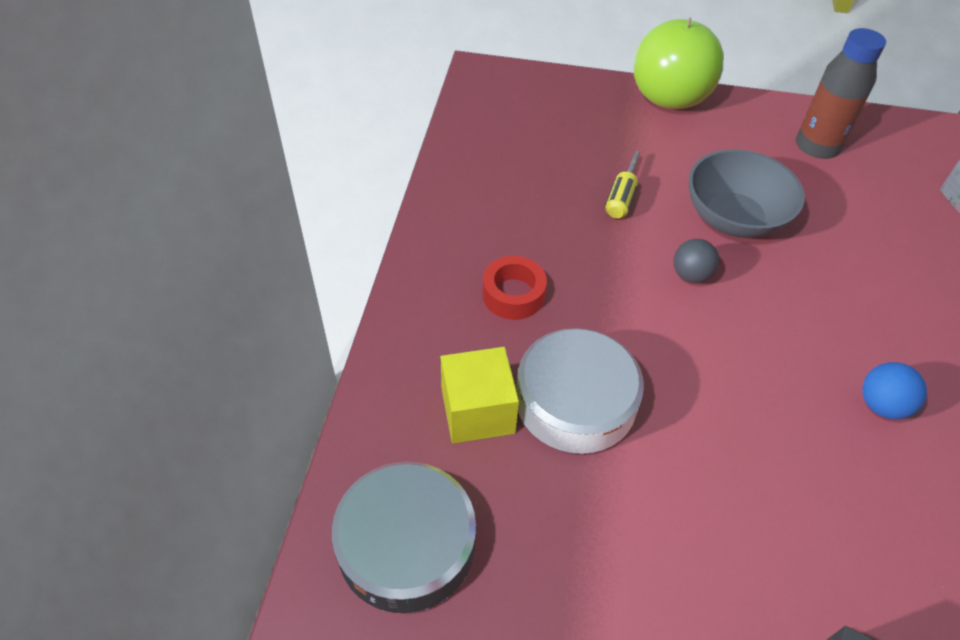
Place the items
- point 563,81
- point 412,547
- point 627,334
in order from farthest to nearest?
1. point 563,81
2. point 627,334
3. point 412,547

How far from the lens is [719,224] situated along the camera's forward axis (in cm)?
62.7

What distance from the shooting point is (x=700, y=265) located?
0.598 m

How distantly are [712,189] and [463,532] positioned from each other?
387 mm

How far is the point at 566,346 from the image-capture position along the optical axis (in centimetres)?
54.1

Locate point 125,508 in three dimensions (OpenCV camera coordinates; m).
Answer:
(-0.331, 0.176, 0.732)

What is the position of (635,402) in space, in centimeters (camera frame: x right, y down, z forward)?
(10.2, 5.4, 51.6)

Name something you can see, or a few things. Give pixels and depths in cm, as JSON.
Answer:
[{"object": "ball", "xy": [894, 390], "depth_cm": 52.4}]

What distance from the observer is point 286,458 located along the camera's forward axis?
1.187 meters

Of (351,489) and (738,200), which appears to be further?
(738,200)

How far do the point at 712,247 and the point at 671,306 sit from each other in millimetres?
55

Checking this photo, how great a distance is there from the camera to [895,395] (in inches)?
20.64

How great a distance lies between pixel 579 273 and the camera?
628 mm

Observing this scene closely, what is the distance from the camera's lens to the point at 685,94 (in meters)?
0.715

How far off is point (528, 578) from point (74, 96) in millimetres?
463

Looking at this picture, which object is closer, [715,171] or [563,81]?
[715,171]

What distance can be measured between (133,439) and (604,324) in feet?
1.474

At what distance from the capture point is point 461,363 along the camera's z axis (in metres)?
0.520
